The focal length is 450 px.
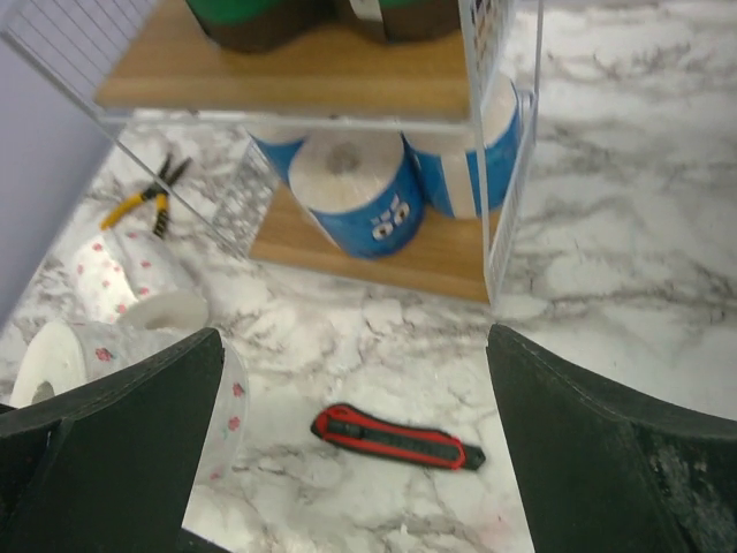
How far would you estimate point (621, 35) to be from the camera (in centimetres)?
53.1

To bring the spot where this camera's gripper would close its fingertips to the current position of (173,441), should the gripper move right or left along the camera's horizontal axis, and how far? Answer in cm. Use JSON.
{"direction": "left", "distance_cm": 4.3}

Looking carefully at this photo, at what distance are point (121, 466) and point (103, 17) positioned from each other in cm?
91.0

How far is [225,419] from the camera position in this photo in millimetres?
303

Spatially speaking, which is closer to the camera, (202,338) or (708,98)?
(202,338)

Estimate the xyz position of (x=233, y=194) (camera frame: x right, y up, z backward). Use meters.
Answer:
(-0.187, 0.114, -0.610)

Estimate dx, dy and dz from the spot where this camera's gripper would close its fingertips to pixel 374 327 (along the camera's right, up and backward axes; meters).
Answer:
(0.009, -0.031, -0.320)

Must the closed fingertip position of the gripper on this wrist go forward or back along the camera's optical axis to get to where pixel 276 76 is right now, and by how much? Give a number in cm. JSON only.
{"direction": "forward", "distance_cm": 13.3}

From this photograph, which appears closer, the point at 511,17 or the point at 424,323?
the point at 511,17

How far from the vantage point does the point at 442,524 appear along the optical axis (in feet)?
1.24

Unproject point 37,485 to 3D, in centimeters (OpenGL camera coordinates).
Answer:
(-5.0, -3.1, -6.7)

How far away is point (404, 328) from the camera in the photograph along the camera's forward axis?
459 millimetres

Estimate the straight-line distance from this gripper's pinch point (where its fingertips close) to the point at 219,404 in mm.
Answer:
189

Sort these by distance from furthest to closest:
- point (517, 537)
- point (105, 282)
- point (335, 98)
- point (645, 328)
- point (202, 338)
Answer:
point (105, 282), point (645, 328), point (517, 537), point (335, 98), point (202, 338)

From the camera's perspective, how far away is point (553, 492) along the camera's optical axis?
0.10m

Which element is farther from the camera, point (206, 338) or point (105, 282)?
point (105, 282)

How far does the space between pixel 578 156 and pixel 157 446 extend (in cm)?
49.7

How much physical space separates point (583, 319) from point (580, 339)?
0.062 feet

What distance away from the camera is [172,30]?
13.64 inches

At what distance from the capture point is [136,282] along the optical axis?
45.6cm

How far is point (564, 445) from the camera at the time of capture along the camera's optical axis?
89 mm

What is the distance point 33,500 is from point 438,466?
0.36m

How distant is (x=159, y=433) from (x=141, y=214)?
626 millimetres

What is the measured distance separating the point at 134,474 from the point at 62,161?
2.652 ft

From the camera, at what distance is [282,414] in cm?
46.0

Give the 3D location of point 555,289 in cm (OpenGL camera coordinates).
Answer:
(17.6, -1.0, -43.0)

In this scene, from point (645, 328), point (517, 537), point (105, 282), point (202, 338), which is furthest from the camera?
point (105, 282)
